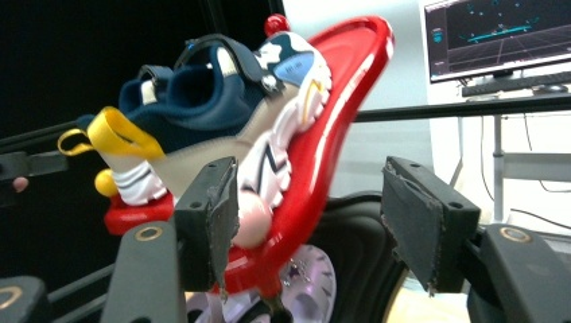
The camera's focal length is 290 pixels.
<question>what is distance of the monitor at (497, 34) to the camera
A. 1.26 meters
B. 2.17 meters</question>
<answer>A. 1.26 meters</answer>
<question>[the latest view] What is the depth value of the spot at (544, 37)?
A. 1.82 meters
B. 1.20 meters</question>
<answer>B. 1.20 meters</answer>
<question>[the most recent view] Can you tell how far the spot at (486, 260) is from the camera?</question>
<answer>0.06 meters</answer>
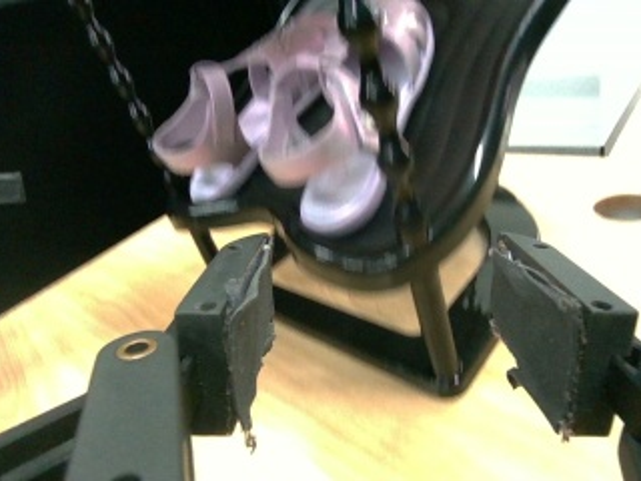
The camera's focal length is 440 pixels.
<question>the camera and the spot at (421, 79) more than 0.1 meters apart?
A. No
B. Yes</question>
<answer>B. Yes</answer>
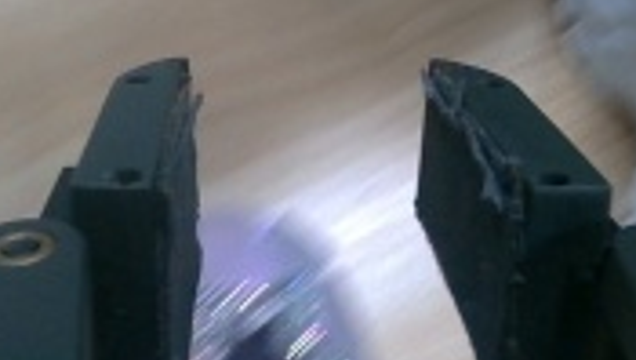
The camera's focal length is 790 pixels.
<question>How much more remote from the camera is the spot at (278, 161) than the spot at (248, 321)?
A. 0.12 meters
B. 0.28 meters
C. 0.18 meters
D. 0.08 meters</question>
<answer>D. 0.08 meters</answer>
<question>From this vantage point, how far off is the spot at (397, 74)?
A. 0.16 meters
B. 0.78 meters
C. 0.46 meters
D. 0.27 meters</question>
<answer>D. 0.27 meters</answer>
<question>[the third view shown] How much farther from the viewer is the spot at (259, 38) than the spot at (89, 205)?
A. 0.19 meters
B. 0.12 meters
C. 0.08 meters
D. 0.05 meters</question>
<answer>A. 0.19 meters</answer>
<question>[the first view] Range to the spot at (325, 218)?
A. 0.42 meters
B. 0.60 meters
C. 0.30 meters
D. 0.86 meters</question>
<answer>A. 0.42 meters</answer>
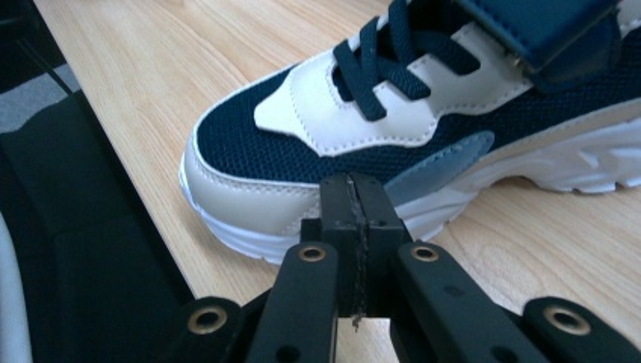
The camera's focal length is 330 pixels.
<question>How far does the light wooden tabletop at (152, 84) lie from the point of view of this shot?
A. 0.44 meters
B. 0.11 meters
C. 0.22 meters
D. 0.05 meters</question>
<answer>C. 0.22 meters</answer>
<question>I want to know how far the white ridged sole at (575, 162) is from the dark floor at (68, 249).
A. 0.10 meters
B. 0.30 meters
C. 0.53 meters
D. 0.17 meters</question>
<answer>B. 0.30 meters</answer>
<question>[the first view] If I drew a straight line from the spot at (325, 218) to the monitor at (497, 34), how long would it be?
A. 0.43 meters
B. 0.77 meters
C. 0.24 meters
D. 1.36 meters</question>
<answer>D. 1.36 meters</answer>
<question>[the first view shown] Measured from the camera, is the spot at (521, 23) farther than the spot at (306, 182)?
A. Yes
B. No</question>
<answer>A. Yes</answer>
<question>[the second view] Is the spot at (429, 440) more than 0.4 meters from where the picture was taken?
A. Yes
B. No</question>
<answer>B. No</answer>
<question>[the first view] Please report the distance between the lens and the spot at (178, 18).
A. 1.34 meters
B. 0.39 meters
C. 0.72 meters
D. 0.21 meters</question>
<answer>A. 1.34 meters</answer>
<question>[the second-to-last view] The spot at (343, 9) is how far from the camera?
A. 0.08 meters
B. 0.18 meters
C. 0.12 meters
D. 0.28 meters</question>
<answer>D. 0.28 meters</answer>
